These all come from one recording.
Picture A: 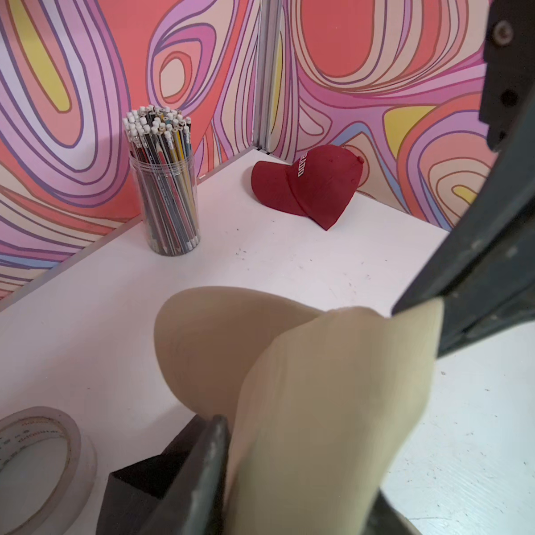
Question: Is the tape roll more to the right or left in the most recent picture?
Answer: Left

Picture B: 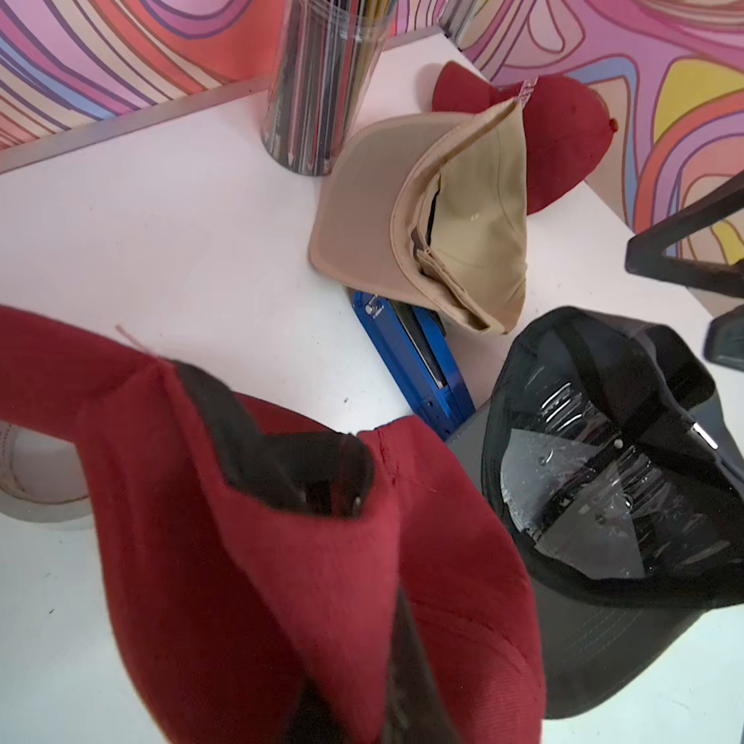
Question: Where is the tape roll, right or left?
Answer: Left

